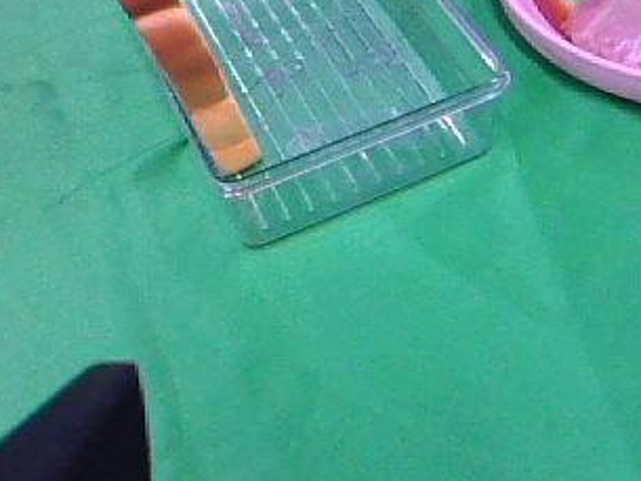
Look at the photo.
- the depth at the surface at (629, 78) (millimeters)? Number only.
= 453
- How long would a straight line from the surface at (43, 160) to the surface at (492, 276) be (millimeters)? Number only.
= 216
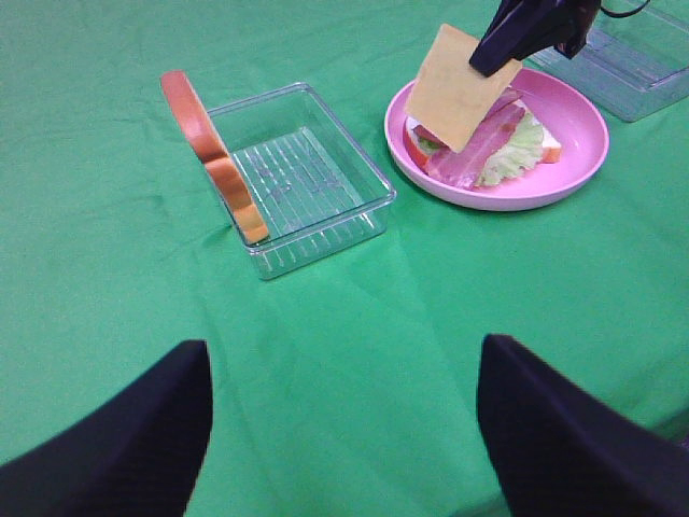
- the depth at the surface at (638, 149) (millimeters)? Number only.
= 531
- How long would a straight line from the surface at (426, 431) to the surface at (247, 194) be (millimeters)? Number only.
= 225
